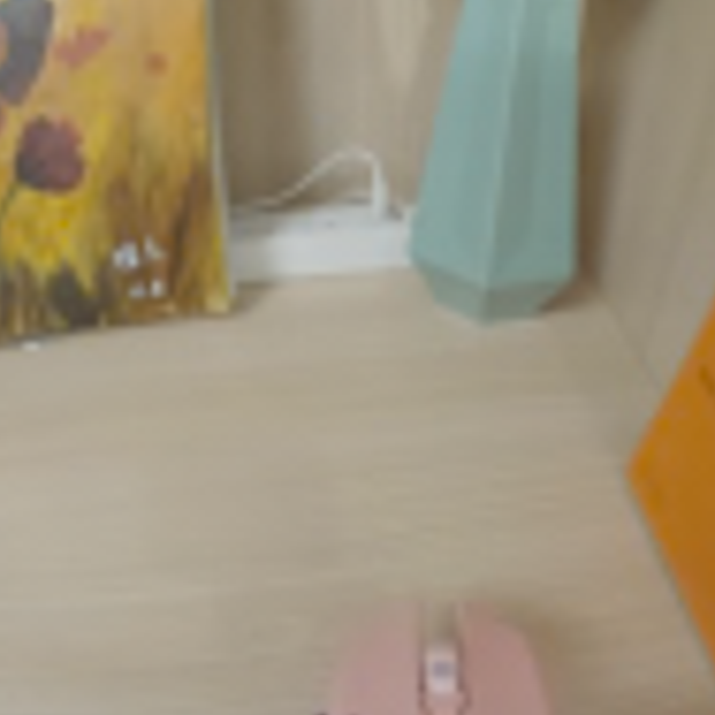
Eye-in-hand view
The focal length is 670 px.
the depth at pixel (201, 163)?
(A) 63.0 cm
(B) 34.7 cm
B
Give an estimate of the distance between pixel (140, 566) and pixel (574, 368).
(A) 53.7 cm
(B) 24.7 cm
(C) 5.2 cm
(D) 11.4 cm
B
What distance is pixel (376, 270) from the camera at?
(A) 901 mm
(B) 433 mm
B
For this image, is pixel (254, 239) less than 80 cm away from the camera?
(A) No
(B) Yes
B
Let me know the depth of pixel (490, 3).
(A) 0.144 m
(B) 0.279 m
B
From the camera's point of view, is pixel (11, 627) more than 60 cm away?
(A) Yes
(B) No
B
